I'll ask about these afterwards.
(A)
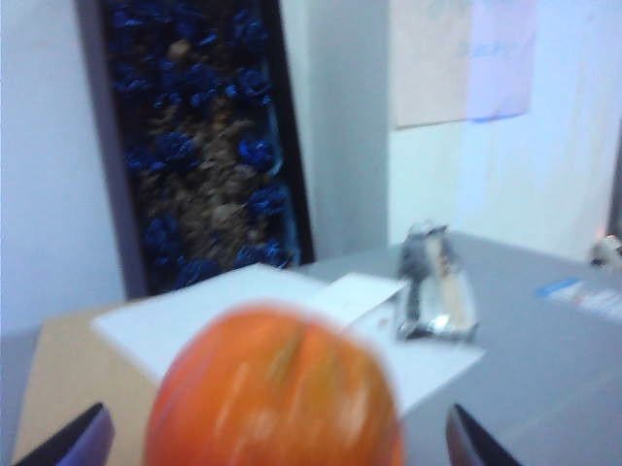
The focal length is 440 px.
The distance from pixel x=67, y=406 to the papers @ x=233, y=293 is 6 in.
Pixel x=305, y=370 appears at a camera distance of 5 in.
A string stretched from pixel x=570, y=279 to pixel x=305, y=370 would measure 12 in.
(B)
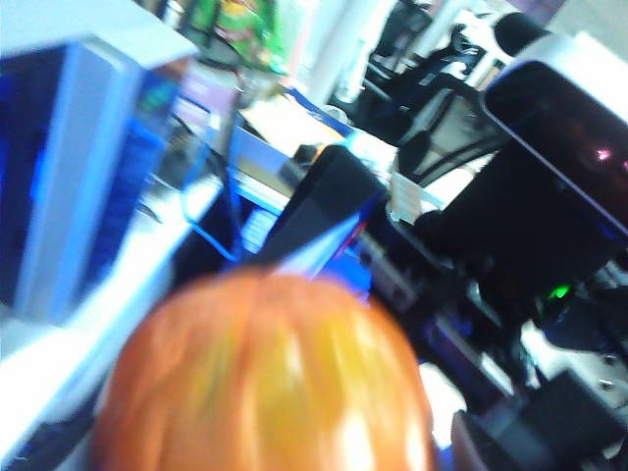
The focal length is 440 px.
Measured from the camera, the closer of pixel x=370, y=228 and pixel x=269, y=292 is pixel x=269, y=292.
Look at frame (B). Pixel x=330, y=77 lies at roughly 41 in from the camera.
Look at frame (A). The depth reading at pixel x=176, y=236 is 20 in.
